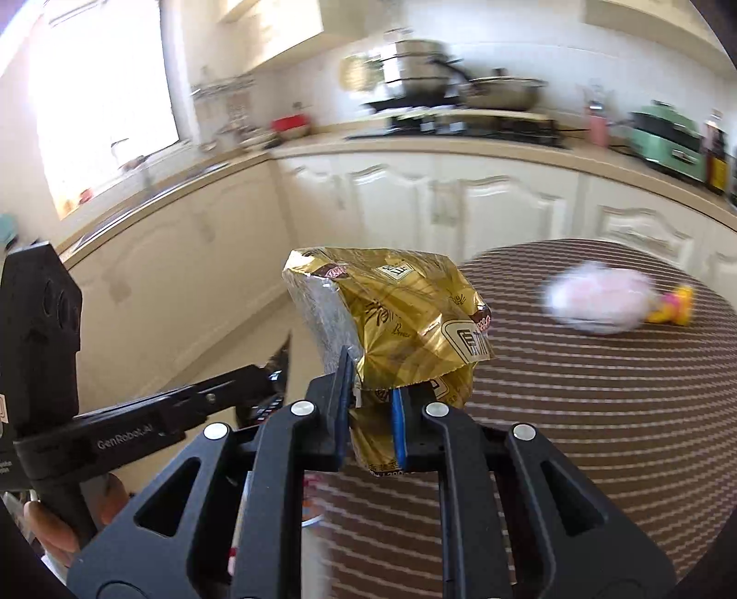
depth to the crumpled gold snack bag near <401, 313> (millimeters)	102
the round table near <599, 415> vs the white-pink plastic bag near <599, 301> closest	round table
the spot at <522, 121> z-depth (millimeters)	741
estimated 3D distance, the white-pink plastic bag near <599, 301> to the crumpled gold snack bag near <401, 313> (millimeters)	210
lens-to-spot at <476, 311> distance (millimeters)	121
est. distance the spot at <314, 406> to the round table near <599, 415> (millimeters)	206
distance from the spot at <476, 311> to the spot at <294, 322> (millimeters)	1342
